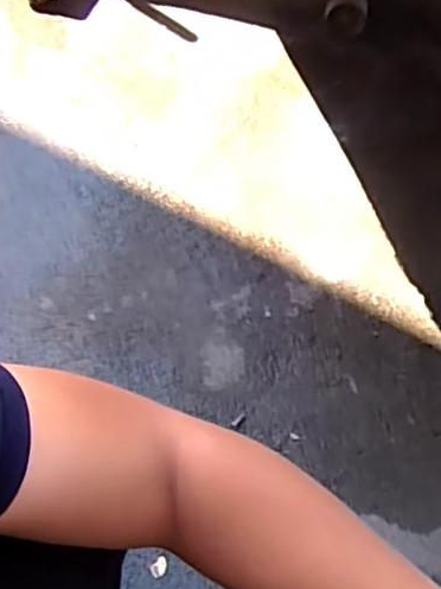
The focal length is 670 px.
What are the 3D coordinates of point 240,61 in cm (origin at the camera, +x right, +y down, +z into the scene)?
(3.4, -42.9, 128.4)

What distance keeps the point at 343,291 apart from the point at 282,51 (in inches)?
20.71

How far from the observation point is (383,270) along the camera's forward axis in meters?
1.066

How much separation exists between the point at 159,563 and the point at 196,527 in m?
0.455

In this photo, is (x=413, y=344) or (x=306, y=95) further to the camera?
(x=306, y=95)

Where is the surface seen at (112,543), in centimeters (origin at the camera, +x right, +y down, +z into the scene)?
(-6.3, 14.6, 38.3)

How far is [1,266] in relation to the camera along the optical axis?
1002mm

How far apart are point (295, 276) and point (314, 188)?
0.162 m

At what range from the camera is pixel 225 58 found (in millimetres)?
1292

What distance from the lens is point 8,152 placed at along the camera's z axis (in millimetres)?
1124

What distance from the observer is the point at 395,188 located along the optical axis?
3.812 ft

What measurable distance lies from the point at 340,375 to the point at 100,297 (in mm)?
364

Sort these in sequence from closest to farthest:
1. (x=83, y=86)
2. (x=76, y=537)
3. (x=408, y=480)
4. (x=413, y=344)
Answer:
(x=76, y=537)
(x=408, y=480)
(x=413, y=344)
(x=83, y=86)

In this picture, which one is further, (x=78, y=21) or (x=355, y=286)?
(x=78, y=21)

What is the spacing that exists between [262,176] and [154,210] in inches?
7.40

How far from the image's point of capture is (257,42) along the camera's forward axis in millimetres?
1325

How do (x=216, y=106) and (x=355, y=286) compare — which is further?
(x=216, y=106)

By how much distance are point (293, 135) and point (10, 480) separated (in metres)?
0.958

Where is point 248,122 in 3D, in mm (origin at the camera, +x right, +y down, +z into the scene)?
(46, -294, 1194)

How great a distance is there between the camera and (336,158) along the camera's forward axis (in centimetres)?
116.8

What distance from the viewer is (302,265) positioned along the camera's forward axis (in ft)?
3.443

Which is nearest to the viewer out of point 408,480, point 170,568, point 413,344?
point 170,568

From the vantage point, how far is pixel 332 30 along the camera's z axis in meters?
1.318
